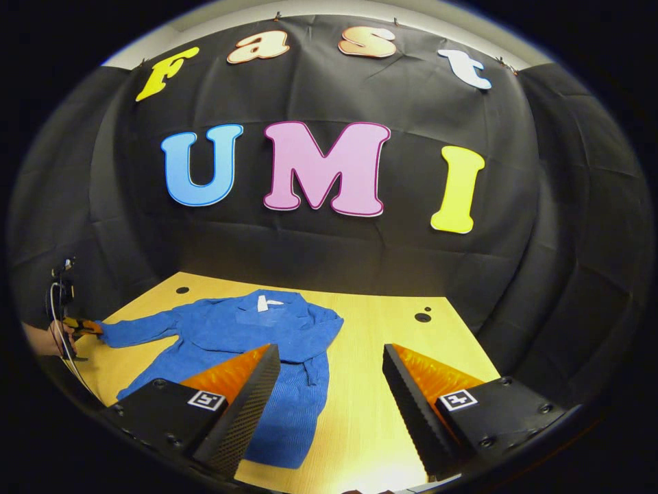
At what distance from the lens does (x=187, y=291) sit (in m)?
0.658

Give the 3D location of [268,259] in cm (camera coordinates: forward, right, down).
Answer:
(74.3, -21.2, 5.0)

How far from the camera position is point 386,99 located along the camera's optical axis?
49.7cm

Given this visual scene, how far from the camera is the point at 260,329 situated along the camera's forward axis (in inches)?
20.42

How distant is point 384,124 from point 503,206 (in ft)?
1.708

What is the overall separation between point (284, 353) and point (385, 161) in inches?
24.69

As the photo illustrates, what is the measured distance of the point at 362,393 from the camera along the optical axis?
34.2 centimetres

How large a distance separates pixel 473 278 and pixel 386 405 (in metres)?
0.645

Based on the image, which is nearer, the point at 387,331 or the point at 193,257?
the point at 387,331

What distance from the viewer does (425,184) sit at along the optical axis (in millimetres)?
593

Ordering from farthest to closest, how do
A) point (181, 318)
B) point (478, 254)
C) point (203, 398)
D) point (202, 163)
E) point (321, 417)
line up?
point (478, 254)
point (202, 163)
point (181, 318)
point (321, 417)
point (203, 398)

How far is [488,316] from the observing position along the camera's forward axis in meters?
0.768

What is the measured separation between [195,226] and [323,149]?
542 mm

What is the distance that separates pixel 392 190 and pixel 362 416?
2.122 feet

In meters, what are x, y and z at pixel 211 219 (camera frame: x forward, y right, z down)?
(0.683, -0.412, -0.113)

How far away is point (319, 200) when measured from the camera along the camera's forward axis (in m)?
0.638

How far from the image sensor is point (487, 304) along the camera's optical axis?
0.757 metres

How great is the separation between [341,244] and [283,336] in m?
0.366

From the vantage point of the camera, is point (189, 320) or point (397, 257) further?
point (397, 257)

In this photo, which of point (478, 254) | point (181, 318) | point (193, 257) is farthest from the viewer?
point (193, 257)

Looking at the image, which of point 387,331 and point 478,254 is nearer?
point 387,331

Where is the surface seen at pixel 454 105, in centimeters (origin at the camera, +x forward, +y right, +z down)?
(47.6, 40.7, -52.8)

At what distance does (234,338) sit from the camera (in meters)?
0.453
